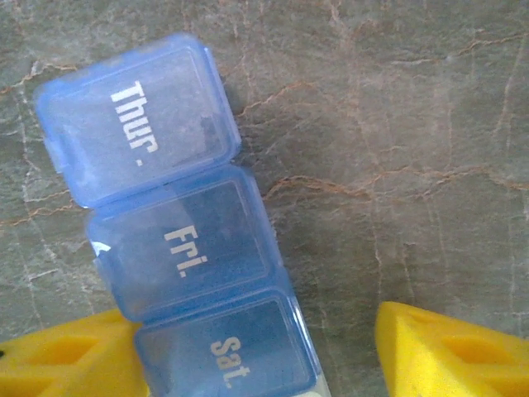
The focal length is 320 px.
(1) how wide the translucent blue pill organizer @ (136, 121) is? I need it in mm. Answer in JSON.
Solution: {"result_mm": 28}
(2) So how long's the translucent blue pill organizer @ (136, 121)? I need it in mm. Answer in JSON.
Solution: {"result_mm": 41}
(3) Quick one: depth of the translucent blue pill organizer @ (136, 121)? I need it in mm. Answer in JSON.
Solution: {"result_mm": 69}
